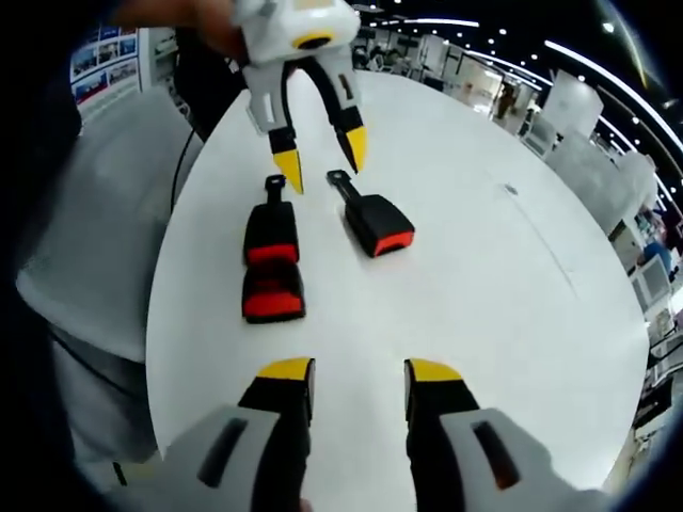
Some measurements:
[request] From the camera's point of view, is the point at x=354, y=427 or the point at x=311, y=205 farther away?
[reply] The farther one is the point at x=311, y=205.
[request] Using depth, how far is the point at x=362, y=373 from the point at x=299, y=370? Roughly is fine.
[reply] Somewhere around 0.09 m.
[request] Which has the lower depth value, the point at x=487, y=169 or the point at x=299, y=370?
[reply] The closer one is the point at x=299, y=370.
